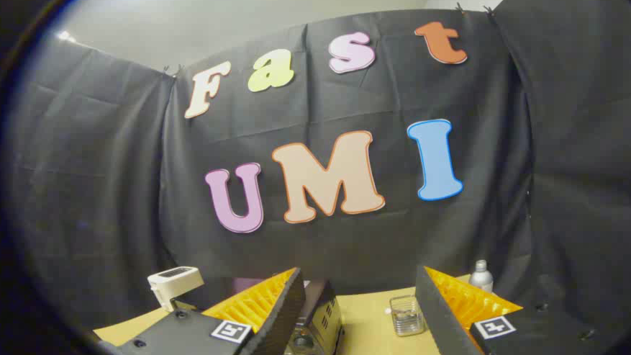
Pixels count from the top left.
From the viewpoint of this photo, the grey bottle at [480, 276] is 394 millimeters away.
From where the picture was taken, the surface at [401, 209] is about 743 millimeters away.
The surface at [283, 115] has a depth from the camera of 887 millimeters.
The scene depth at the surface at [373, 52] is 807 millimeters.
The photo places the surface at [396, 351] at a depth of 376 millimeters.
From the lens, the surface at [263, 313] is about 91 millimeters away.
